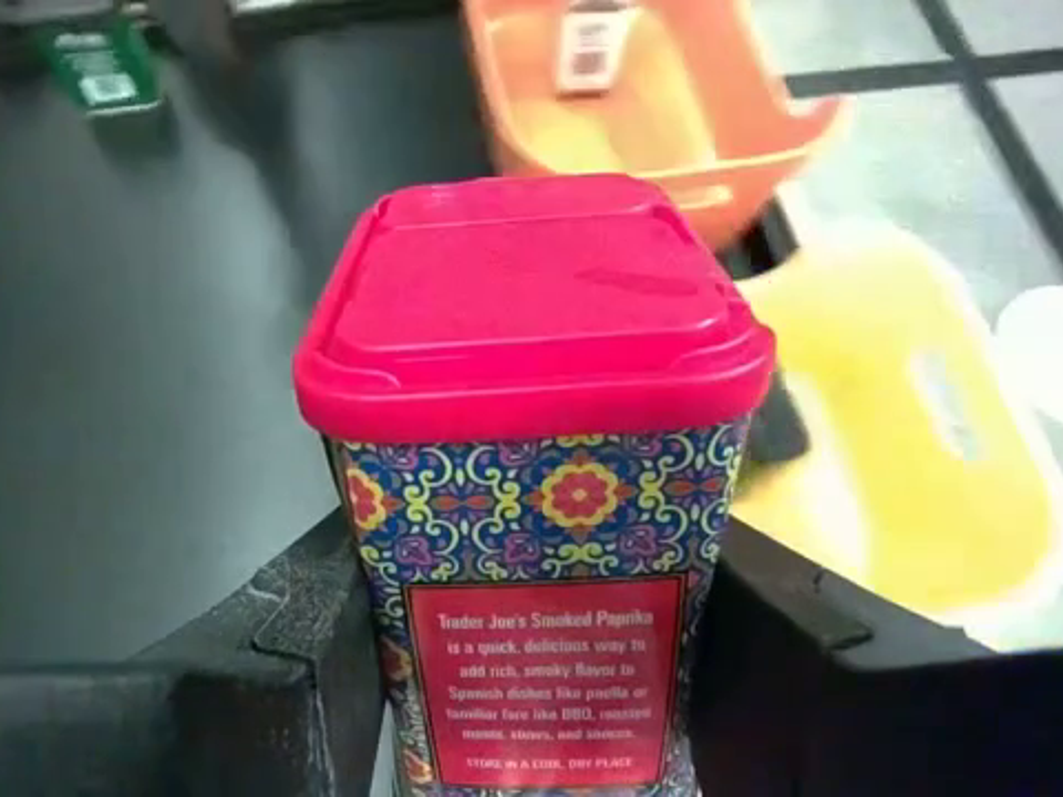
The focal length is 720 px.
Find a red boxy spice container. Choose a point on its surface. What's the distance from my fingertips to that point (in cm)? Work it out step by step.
Where the fingertips would meet: pixel (531, 515), depth ≈ 10.9 cm
Red boxy spice container: pixel (534, 357), depth ≈ 6.4 cm
Forward = object depth - fingertip depth = 6.4 - 10.9 = -4.5 cm
Right of the fingertips ≈ -0.4 cm
Down from the fingertips ≈ -2.2 cm
Total distance = √(forward² + right² + down²) = √((-4.5)² + (-0.4)² + (-2.2)²) = 5.0 cm
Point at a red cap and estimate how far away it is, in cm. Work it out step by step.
Pixel: (534, 313)
Opposite edges: (310, 319), (741, 297)
Size in the image = √((741 - 310)² + (319 - 297)²) = 432 px
Actual size ≈ 4.2 cm
Distance = focal length × actual size / size in the image = 720 × 4.2 / 432 = 7.0 cm
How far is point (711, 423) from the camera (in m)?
0.064
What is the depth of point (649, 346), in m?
0.063
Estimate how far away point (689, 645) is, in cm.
8.0
